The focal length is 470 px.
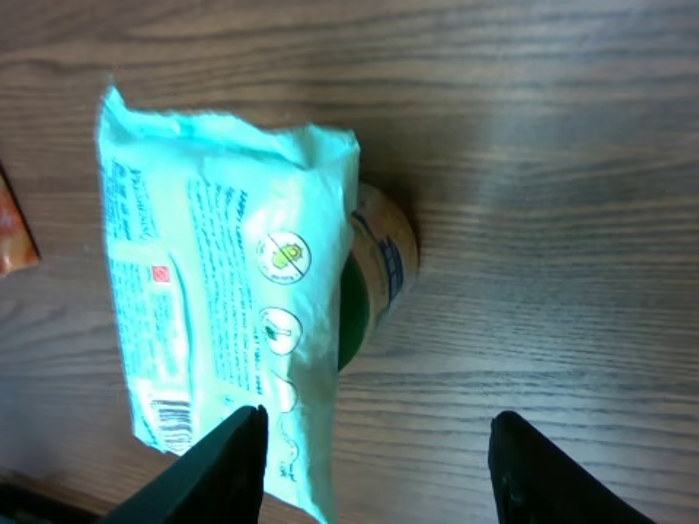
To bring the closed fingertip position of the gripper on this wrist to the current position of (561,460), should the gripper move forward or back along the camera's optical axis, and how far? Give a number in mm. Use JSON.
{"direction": "back", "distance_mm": 27}

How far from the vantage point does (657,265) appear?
172 millimetres

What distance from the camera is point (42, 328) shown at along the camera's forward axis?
36.5cm

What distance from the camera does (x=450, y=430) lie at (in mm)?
236

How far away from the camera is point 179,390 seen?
5.55 inches

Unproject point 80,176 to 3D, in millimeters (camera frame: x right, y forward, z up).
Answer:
(-160, 293, 51)

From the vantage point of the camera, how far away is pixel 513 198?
0.187 meters

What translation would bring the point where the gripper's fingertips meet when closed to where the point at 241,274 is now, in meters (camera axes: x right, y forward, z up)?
(-0.032, 0.021, 0.032)

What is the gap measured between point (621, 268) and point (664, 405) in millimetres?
63

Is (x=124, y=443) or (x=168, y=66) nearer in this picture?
(x=168, y=66)

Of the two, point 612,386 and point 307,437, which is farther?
point 612,386

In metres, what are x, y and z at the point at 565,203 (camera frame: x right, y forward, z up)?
(0.085, 0.179, 0.023)

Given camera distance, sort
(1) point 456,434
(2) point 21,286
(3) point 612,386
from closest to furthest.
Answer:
1. (3) point 612,386
2. (1) point 456,434
3. (2) point 21,286

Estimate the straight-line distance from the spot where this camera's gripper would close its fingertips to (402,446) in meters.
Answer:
0.172

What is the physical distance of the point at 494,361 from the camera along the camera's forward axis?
0.214 metres

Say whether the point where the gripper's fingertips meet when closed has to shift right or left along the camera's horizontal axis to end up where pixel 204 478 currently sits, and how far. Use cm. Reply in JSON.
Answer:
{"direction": "left", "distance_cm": 2.6}

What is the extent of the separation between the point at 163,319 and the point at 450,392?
0.147m

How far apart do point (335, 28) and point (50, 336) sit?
1.032ft

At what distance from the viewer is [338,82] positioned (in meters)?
0.203

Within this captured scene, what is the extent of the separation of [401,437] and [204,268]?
17.2 centimetres

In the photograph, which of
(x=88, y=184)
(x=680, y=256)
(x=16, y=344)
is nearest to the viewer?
(x=680, y=256)

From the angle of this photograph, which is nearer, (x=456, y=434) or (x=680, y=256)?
(x=680, y=256)

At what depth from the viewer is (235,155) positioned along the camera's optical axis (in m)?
0.113

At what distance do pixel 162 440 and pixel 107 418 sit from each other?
0.842ft

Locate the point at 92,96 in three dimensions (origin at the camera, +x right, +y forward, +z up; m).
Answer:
(-0.140, 0.267, 0.091)

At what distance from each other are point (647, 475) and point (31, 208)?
1.264ft

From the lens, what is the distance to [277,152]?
4.30 inches
